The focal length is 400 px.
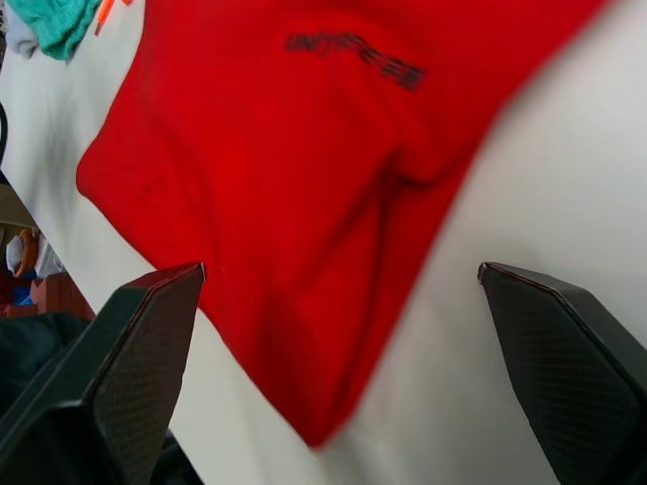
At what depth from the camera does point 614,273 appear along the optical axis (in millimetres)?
83

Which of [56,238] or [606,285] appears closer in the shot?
[606,285]

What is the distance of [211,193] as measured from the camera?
0.159 m

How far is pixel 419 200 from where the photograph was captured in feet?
0.367

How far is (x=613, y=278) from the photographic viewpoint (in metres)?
0.084

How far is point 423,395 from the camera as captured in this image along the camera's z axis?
0.106 metres

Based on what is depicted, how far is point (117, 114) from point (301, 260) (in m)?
0.203

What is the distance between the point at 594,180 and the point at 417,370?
0.064 metres

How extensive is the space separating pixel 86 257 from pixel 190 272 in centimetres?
24.1

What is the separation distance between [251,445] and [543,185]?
12.6 centimetres

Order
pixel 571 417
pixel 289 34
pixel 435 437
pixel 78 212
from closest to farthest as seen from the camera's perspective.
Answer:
1. pixel 571 417
2. pixel 435 437
3. pixel 289 34
4. pixel 78 212

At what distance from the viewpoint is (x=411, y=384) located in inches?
4.28

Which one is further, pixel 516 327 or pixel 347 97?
pixel 347 97

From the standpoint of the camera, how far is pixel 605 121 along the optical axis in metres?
0.089

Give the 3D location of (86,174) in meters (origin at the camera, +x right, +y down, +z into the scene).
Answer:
(-0.162, -0.045, 0.265)

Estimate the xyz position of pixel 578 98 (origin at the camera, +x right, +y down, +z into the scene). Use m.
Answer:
(0.059, -0.033, 0.092)

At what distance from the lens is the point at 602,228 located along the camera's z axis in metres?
0.087

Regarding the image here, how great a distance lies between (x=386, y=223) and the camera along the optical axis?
0.117 meters

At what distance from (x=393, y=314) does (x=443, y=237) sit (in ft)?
0.086

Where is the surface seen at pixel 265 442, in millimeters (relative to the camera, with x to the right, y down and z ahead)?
(-21, 70, 137)

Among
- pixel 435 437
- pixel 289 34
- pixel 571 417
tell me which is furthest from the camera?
pixel 289 34

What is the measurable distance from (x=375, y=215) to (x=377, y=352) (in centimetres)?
4.0

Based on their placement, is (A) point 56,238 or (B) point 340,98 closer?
(B) point 340,98
